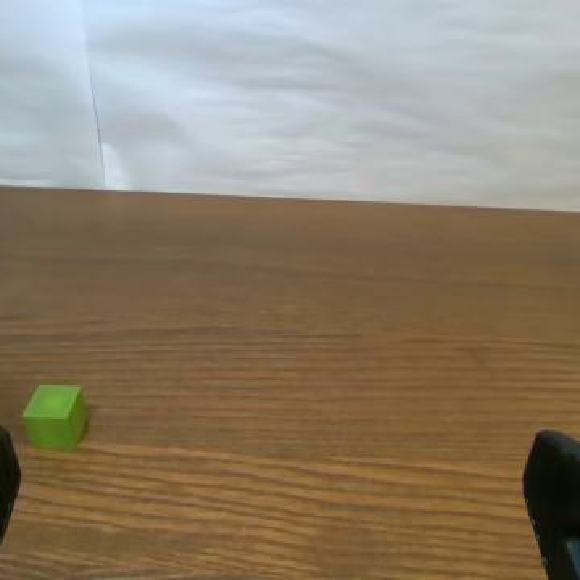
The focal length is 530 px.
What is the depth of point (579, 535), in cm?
8.3
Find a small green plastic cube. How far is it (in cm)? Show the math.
Location: (57, 411)
Opposite edges: (23, 417), (87, 417)
Size in the image = 87 - 23 = 64 px
Physical size: about 3.6 cm
Depth = focal length * physical size / size in the image = 530 * 3.6 / 64 = 29.8 cm
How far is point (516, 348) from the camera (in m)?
0.403
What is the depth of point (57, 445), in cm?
30.9
